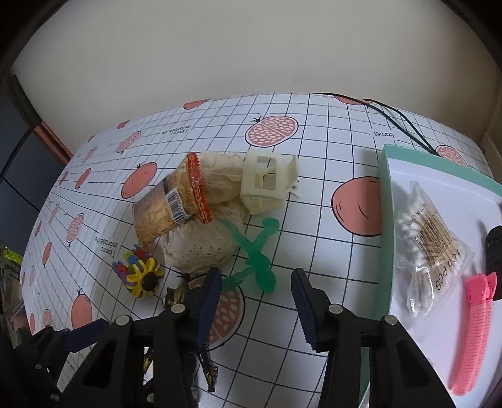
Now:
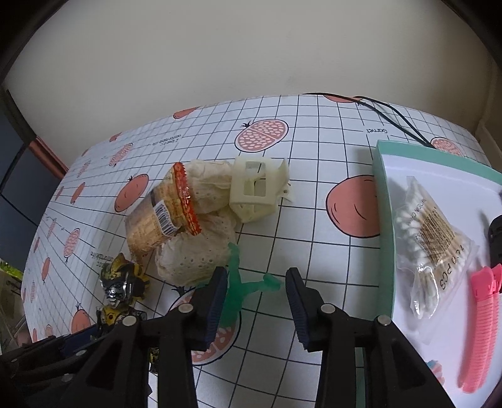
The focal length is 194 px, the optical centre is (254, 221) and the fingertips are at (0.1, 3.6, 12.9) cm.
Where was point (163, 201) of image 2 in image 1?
[176, 189]
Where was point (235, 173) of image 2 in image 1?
[246, 166]
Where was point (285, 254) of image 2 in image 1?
[291, 247]
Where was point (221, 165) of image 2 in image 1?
[231, 158]
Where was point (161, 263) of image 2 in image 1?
[168, 250]
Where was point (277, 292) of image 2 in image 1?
[281, 283]
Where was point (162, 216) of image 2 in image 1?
[174, 204]
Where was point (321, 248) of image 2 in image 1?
[325, 243]
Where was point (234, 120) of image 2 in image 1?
[245, 114]
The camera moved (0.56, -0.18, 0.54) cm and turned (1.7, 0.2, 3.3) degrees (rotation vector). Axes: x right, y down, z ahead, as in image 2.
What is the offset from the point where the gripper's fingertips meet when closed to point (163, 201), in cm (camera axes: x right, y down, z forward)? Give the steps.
In image 1: (176, 189)
Lens distortion: too large to triangulate
Depth by eye ≈ 11.3 cm
Right of the camera ≈ -5.8 cm
Down from the camera ≈ -1.3 cm
Offset = (right, down, depth) − fingertips = (-5.8, -1.3, 11.3) − (0.1, 3.6, 12.9) = (-5.9, -4.9, -1.6) cm
If I closed now, would that point be between the fingertips? no
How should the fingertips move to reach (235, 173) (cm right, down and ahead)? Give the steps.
In image 1: (246, 166)
Lens distortion: small
Corrected for the turn = (246, 166) rotated by (-1.7, -0.2, -3.3) degrees = (242, 173)
Parallax in x = 242 − 235 = 7 px, too small to triangulate
Depth by eye ≈ 14.7 cm
Right of the camera = (x − centre x) × depth ÷ focal length = (235 − 254) × 14.7 ÷ 194 = -1.4 cm
Down from the camera = (y − centre y) × depth ÷ focal length = (173 − 221) × 14.7 ÷ 194 = -3.6 cm
Offset = (right, down, depth) − fingertips = (-1.4, -3.6, 14.7) − (0.1, 3.6, 12.9) = (-1.5, -7.2, 1.8) cm
If I closed now, would that point be between the fingertips? no
